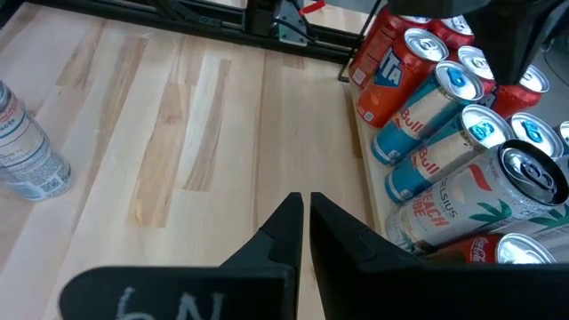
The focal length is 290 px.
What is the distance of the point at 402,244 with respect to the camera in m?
0.305

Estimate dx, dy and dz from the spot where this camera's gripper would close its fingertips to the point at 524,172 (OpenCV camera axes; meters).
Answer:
(0.162, -0.007, 0.094)

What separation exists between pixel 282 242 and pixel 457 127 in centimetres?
24.4

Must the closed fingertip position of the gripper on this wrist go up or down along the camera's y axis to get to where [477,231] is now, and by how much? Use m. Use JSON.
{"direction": "down", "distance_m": 0.042}

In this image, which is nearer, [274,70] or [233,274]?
[233,274]

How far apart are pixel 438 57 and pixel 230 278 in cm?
35.4

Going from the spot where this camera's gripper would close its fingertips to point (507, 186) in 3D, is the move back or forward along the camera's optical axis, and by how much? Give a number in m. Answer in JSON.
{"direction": "forward", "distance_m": 0.088}

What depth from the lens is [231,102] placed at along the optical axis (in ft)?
1.415

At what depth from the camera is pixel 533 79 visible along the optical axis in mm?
337

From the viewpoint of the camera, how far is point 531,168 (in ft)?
0.679

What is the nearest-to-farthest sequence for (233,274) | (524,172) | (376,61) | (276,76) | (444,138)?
(233,274) → (524,172) → (444,138) → (376,61) → (276,76)

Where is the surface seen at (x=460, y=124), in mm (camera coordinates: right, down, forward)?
(156, -28, 250)

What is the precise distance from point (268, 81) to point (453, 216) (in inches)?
13.14

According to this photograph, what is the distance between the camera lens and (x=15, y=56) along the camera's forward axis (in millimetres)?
386

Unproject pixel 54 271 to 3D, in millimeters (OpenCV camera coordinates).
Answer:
(-218, 111, 275)

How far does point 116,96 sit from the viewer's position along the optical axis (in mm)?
390

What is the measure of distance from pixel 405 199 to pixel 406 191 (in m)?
0.013

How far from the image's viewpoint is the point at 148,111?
15.38 inches

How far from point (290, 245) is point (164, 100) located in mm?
392

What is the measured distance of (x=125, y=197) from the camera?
325mm

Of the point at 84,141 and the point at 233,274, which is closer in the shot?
the point at 233,274

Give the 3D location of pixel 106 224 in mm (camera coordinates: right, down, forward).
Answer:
(-188, 73, 307)

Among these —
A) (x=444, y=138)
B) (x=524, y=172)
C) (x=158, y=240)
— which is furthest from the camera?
(x=158, y=240)

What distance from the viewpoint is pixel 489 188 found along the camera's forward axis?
0.206 meters

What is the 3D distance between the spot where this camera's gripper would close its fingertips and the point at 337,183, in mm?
299

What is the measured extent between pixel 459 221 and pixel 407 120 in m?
0.123

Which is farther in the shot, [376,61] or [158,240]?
[376,61]
